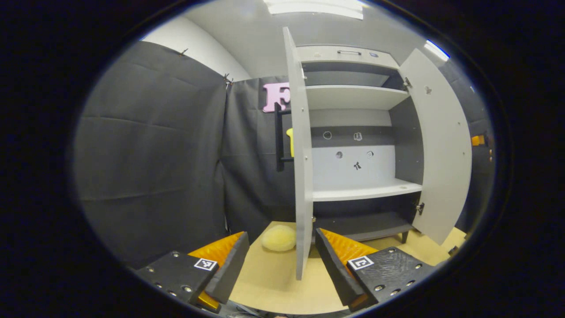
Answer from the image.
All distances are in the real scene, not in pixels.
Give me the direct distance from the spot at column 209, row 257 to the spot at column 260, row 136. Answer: 94.6 cm
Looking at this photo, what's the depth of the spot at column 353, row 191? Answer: 47.5 cm
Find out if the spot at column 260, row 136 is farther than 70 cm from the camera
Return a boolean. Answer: true
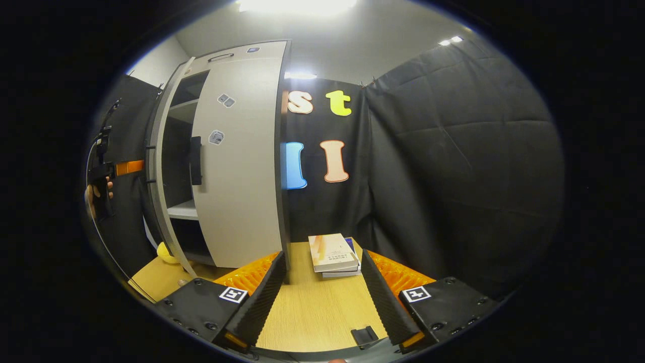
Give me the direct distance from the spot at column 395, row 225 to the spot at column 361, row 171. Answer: 47.7 cm
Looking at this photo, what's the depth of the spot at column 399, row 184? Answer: 88.2 cm
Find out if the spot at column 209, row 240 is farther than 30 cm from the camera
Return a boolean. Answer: true
